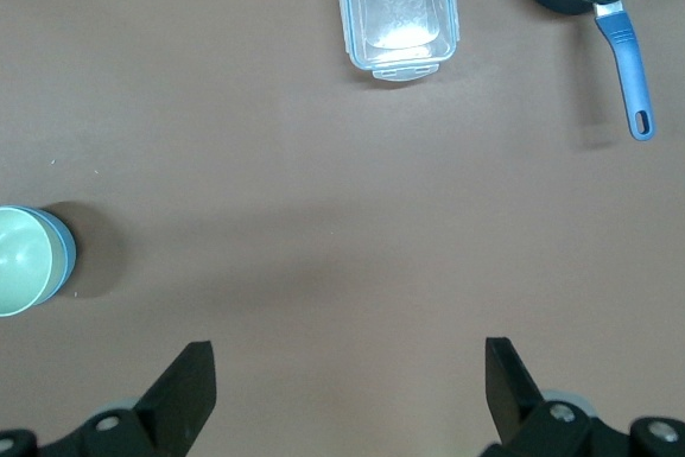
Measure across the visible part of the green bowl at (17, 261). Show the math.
Real span ~ 12.0 cm
Edge pixels: (37, 209), (37, 304)
Span in pixels = 304 - 209 = 95 px
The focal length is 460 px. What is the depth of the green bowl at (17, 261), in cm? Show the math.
Depth = focal length * real span / span in pixels = 460 * 12.0 / 95 = 58.1 cm
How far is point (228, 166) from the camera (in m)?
0.631
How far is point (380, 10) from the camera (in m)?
0.594
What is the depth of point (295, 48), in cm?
61.9
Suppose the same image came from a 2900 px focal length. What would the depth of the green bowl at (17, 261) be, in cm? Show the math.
Depth = focal length * real span / span in pixels = 2900 * 12.0 / 95 = 366.3 cm
